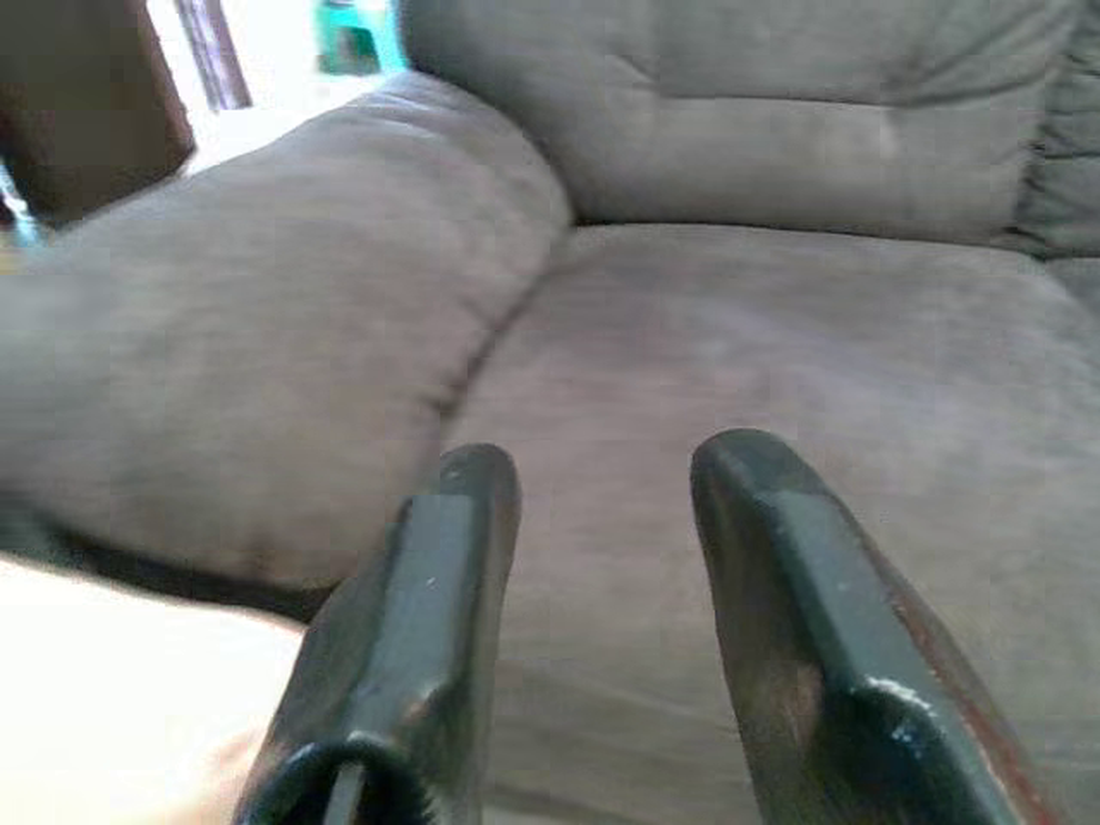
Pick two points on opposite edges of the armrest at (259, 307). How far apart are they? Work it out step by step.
Actual size ≈ 25.0 cm
Opposite edges: (101, 215), (446, 415)
Size in the image = √((446 − 101)² + (415 − 215)²) = 399 px
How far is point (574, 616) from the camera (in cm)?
38.2
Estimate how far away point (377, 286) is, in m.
0.443
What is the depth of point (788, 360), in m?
0.480
